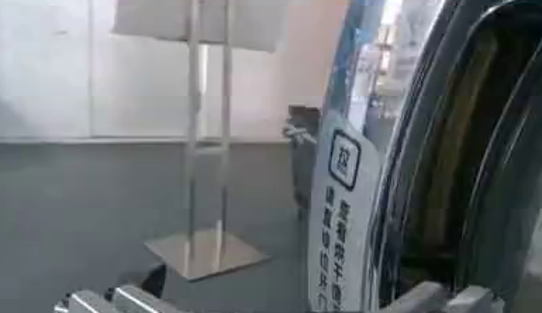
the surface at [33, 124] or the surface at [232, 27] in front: The surface at [232, 27]
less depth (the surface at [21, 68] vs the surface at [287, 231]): The surface at [287, 231]
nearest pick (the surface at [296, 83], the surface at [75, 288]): The surface at [75, 288]
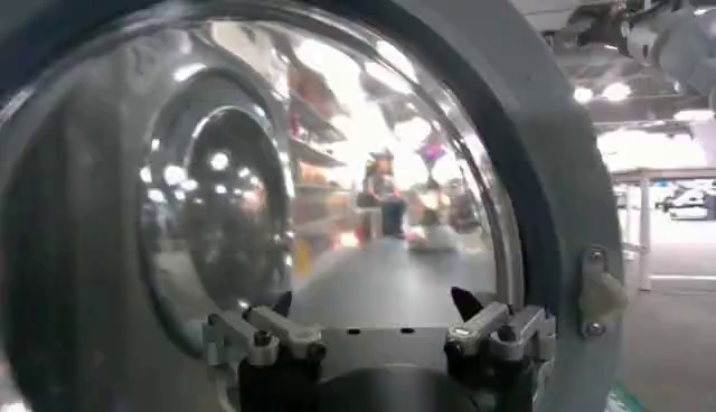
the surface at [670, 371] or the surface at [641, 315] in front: The surface at [670, 371]
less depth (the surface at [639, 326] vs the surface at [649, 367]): The surface at [649, 367]
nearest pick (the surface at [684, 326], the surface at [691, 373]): The surface at [691, 373]
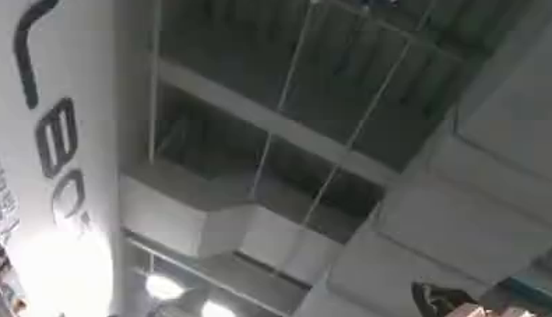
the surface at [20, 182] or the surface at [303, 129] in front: The surface at [20, 182]
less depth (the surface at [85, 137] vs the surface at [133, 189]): The surface at [85, 137]
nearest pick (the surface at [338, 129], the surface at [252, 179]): The surface at [338, 129]
